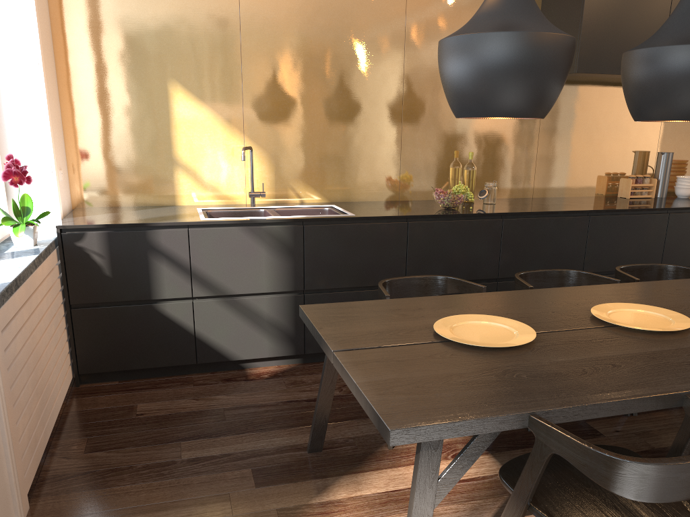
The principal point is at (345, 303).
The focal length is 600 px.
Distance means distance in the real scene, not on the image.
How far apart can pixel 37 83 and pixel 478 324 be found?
2.50 meters

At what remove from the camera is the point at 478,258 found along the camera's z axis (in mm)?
3711

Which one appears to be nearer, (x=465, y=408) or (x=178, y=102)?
(x=465, y=408)

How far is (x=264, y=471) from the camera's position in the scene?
248cm

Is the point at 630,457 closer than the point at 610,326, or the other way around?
the point at 630,457

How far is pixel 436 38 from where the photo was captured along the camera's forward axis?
3.97 m

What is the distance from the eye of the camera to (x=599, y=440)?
276 centimetres

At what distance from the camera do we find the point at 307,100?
3.85 m

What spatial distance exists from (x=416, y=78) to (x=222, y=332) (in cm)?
214

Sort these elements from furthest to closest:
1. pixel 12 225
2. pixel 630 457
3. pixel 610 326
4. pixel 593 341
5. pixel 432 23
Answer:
pixel 432 23 → pixel 12 225 → pixel 610 326 → pixel 593 341 → pixel 630 457

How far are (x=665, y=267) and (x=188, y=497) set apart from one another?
9.04 feet

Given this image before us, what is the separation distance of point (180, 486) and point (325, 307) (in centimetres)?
91

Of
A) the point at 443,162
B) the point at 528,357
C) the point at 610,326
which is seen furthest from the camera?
the point at 443,162

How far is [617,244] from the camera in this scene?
3.97 meters

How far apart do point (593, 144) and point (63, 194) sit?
12.2 feet

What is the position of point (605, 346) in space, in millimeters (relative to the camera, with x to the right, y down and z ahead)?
(879, 145, 2011)

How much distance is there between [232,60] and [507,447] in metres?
2.76

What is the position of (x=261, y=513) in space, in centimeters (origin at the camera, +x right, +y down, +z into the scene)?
(-31, 78, 221)

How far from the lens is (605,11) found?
3.74 metres

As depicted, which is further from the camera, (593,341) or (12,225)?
(12,225)

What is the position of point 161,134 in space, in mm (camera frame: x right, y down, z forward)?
(-1130, -1041, 3668)

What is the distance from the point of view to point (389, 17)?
3846mm

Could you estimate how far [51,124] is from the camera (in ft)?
10.2
